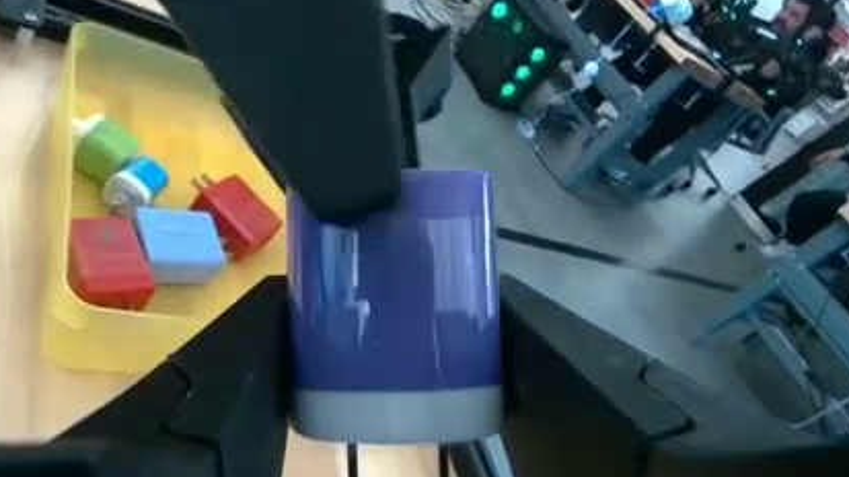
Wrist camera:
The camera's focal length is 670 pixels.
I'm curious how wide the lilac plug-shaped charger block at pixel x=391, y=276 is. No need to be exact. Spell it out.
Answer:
three centimetres
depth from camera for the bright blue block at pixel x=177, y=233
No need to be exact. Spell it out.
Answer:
forty-four centimetres
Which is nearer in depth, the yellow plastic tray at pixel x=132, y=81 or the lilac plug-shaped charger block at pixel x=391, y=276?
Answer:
the lilac plug-shaped charger block
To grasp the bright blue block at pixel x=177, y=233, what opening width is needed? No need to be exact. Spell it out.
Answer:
five centimetres
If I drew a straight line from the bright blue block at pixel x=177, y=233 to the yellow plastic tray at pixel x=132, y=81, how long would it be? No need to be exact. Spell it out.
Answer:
sixteen centimetres
